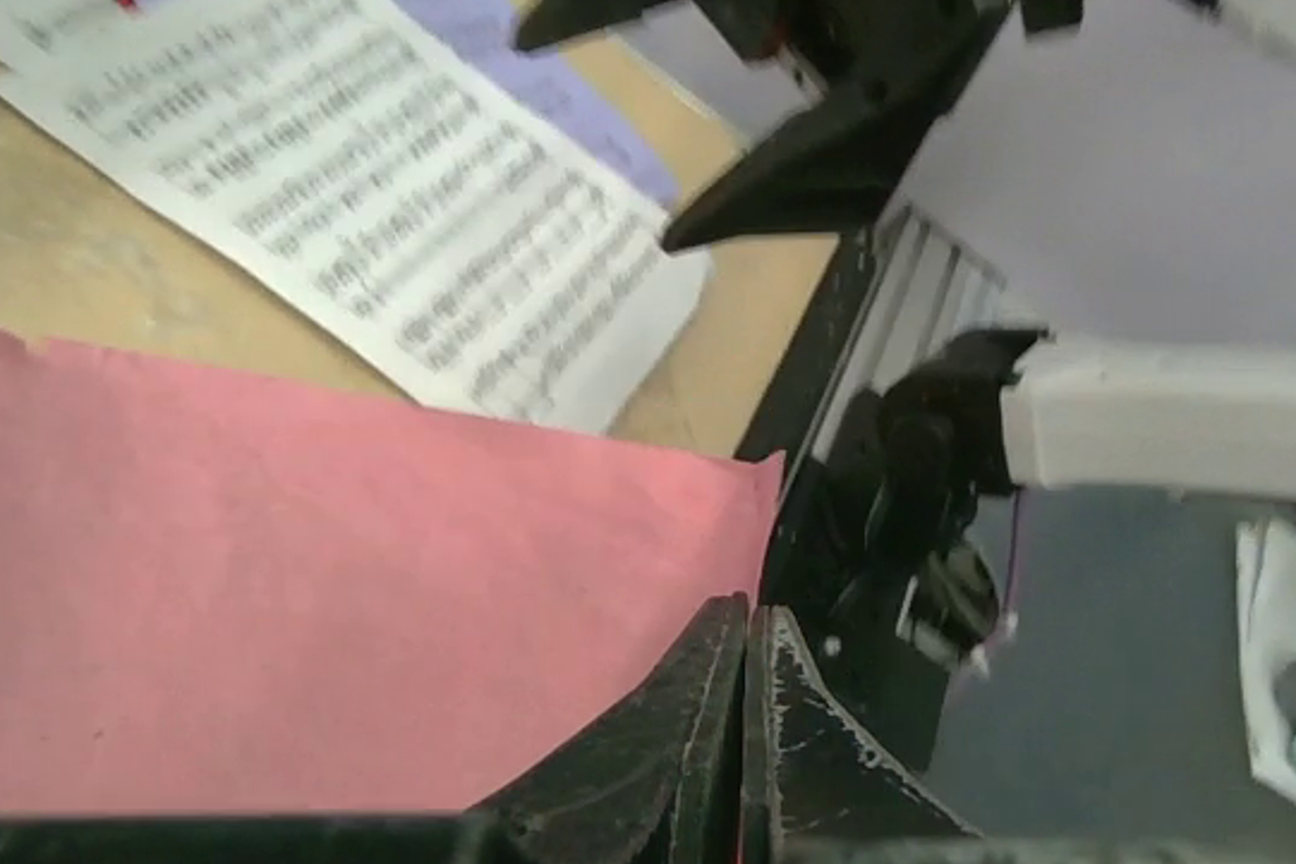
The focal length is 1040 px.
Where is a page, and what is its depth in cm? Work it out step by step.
Position in the image: (269, 104)
Opposite edges: (154, 7), (648, 370)
Size in pixels = √((648 − 154)² + (370 − 7)²) = 613 px
True size ≈ 29.6 cm
Distance = focal length × true size ÷ size in pixels = 1040 × 29.6 ÷ 613 = 50.2 cm
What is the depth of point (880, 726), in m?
0.527
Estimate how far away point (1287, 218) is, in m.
0.696
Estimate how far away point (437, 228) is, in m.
0.527
